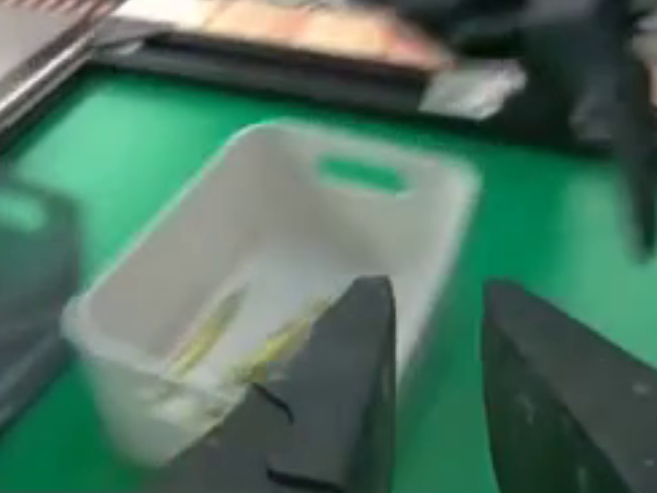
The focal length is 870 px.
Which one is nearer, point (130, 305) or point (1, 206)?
point (130, 305)

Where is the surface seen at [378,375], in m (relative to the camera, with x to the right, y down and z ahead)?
(0.004, 0.011, 0.079)

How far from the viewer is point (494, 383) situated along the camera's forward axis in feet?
0.321

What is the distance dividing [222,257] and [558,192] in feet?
0.787

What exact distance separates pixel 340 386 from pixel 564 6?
214 mm

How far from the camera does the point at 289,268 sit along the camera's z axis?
522mm

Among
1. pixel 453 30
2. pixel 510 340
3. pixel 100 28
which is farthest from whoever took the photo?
pixel 100 28

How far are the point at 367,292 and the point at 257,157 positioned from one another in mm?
411

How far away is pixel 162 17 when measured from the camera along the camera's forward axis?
0.767m

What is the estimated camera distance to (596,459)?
69mm

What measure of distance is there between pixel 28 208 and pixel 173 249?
8.6 cm

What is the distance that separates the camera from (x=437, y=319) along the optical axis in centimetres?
48.3

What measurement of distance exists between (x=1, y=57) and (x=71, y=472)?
7.544 ft

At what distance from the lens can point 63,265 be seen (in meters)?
0.435

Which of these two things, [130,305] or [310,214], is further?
[310,214]

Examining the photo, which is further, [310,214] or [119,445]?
[310,214]

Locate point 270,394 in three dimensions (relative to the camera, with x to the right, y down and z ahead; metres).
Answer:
(-0.005, 0.012, 0.075)

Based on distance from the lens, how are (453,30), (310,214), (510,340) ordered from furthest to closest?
(310,214)
(453,30)
(510,340)

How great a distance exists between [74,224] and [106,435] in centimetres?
10.3

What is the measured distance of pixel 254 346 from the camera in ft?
1.559

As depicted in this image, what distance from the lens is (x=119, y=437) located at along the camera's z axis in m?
0.418

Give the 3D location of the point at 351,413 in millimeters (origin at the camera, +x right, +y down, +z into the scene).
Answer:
(2, 13, 71)

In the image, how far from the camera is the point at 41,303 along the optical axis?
430mm
